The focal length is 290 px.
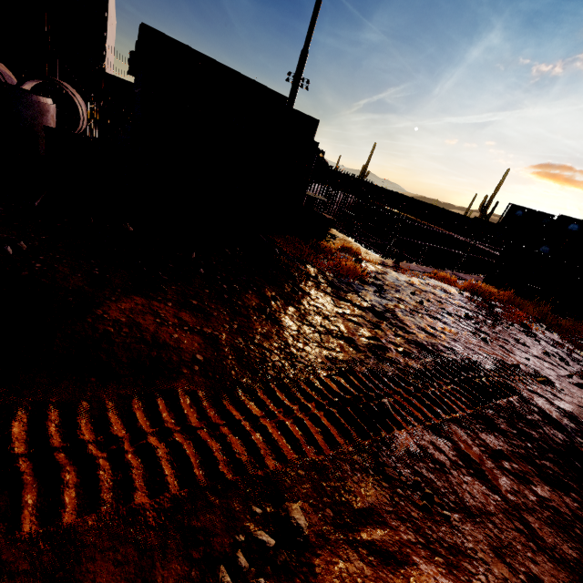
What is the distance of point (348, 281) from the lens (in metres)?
5.86

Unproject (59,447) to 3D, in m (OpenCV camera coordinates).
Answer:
(-1.25, 0.84, 1.57)

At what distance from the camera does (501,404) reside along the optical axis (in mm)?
3396

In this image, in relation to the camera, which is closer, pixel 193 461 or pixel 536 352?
pixel 193 461

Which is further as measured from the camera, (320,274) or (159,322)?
(320,274)

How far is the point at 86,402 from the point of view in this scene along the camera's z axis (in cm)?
185

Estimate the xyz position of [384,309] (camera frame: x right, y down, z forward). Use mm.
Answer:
(1694, 322, 5289)

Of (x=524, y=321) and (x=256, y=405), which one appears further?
(x=524, y=321)

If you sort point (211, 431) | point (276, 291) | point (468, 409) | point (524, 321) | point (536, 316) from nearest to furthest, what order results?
point (211, 431), point (468, 409), point (276, 291), point (524, 321), point (536, 316)

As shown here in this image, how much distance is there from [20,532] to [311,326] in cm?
304

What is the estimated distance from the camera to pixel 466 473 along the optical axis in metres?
2.41

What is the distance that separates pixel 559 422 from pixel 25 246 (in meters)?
6.51

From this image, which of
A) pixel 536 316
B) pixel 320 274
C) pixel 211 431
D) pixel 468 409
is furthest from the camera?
pixel 536 316

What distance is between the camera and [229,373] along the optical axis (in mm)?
2490

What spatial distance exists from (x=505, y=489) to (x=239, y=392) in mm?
2334

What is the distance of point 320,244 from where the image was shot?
23.5 feet

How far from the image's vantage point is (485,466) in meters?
2.57

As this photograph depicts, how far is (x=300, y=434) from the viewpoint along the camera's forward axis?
7.07 feet

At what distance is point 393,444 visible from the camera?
234 cm

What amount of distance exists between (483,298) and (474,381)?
18.2ft

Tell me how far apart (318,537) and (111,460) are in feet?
4.02

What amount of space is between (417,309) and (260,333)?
3928mm

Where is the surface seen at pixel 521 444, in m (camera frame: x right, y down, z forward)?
(2.39, 1.59, 3.03)
